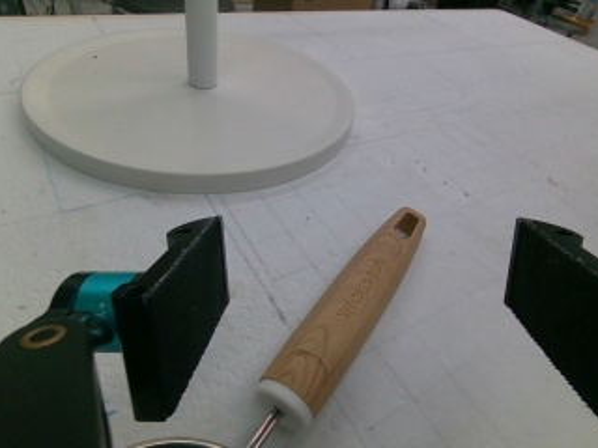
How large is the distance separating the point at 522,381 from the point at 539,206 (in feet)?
0.43

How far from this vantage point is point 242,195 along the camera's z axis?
0.22 metres

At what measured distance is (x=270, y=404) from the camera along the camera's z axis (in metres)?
0.13

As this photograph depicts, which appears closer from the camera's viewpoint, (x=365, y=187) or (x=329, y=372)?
(x=329, y=372)

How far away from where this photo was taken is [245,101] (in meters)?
0.28

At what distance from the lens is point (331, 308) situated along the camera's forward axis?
150mm

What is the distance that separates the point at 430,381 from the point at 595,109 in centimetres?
37.1

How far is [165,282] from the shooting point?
6.4cm

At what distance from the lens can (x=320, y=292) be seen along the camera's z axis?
0.588ft

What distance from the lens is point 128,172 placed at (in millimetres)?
212

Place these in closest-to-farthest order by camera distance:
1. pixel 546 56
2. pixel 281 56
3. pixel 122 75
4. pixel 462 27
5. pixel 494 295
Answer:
pixel 494 295 → pixel 122 75 → pixel 281 56 → pixel 546 56 → pixel 462 27

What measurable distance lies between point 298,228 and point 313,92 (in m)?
0.13

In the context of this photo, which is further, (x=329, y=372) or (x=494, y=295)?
(x=494, y=295)

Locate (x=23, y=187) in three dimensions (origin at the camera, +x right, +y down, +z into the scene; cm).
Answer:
(-13.4, -1.8, 20.7)

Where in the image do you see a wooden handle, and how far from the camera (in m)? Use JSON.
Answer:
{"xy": [344, 312], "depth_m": 0.149}

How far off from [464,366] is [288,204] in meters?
0.12

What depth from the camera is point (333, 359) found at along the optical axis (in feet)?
0.45

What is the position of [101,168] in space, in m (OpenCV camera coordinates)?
(-0.100, -0.028, 0.214)
